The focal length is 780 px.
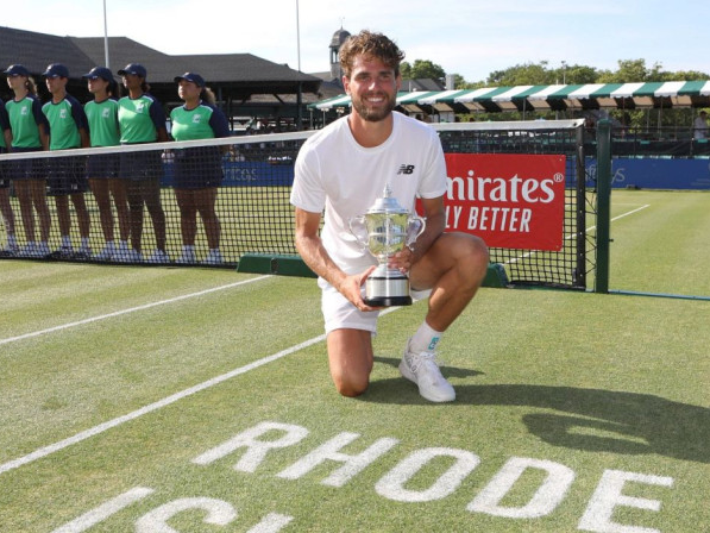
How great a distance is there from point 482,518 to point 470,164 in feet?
18.3

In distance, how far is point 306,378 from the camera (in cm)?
494

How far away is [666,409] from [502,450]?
117 centimetres

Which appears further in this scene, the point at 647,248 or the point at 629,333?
the point at 647,248

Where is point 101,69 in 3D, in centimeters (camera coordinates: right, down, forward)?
(-354, -275, 1106)

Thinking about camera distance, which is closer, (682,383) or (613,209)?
(682,383)

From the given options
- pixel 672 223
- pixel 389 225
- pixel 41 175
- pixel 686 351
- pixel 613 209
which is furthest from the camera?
pixel 613 209

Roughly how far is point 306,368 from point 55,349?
77.8 inches

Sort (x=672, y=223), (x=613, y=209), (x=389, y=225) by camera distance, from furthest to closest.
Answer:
1. (x=613, y=209)
2. (x=672, y=223)
3. (x=389, y=225)

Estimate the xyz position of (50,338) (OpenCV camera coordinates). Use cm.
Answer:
(-236, 56, 616)

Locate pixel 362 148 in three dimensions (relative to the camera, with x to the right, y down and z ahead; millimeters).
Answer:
(43, -701, 4649)

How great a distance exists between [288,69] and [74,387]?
1703 inches

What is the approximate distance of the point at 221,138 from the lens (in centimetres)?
964

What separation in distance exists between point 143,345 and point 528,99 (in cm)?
3427

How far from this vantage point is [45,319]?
271 inches

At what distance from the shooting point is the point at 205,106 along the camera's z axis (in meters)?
10.4

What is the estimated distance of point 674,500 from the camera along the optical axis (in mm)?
3154

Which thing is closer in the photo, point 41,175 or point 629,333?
point 629,333

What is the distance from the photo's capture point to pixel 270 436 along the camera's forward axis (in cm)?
391

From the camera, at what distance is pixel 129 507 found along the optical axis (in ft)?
10.3

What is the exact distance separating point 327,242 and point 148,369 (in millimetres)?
1459

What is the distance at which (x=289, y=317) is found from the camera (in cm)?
680

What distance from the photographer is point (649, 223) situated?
15273mm
